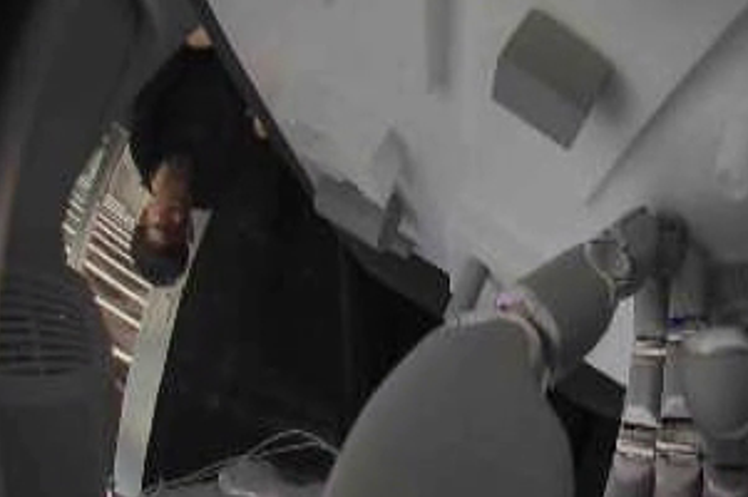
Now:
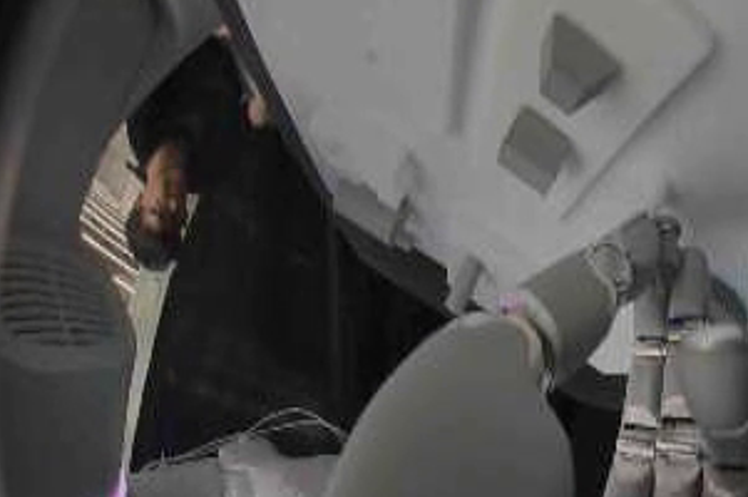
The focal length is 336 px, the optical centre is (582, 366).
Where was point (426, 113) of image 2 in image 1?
[400, 61]
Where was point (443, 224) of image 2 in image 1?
[440, 223]
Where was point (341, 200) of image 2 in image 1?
[323, 198]
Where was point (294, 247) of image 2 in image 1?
[303, 261]
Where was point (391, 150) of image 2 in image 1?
[369, 128]
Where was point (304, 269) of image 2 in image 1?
[314, 283]
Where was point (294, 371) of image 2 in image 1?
[305, 387]
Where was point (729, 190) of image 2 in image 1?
out of view
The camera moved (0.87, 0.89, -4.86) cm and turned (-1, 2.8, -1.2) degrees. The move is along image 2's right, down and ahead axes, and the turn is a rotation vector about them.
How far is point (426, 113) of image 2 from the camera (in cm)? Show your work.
Same point in image 1: (400, 61)
Lens distortion: too large to triangulate
Depth by eye ≈ 13.1 cm
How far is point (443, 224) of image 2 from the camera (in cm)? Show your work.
Same point in image 1: (440, 223)
Lens distortion: too large to triangulate
Depth by eye ≈ 25.0 cm
